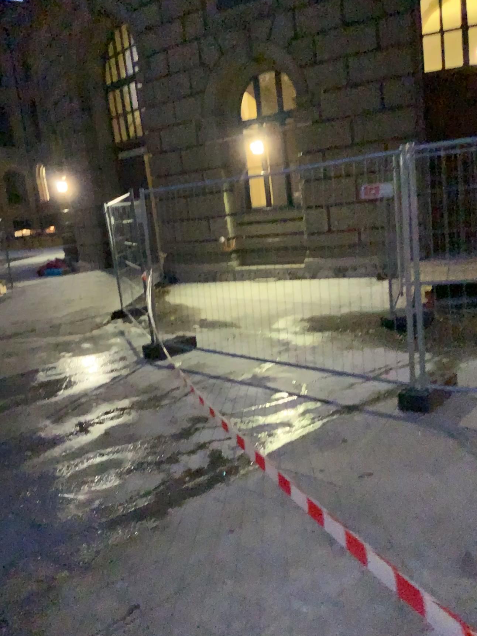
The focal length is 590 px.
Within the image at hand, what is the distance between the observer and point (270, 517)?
3127 millimetres

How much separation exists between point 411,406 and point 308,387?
93 cm

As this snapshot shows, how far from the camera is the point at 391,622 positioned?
2.28m

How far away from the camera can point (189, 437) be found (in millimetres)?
4311

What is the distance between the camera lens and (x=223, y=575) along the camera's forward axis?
2.68 m

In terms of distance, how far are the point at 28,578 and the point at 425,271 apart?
3.23m

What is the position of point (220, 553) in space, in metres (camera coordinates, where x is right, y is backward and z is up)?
(-0.09, -2.85, -1.13)

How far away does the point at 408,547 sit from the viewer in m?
2.74

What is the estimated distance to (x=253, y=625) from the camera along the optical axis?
236 centimetres

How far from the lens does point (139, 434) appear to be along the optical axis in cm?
444

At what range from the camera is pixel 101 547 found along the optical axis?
9.81 ft

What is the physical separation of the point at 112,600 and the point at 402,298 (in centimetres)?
301

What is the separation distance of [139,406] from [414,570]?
9.59 ft

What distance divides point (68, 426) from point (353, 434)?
2259mm

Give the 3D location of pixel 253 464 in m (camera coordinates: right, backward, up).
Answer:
(0.10, -3.79, -0.94)

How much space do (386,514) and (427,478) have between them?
46 cm

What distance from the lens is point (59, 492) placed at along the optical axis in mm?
3641

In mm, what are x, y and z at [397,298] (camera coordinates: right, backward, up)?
(1257, -4644, 152)
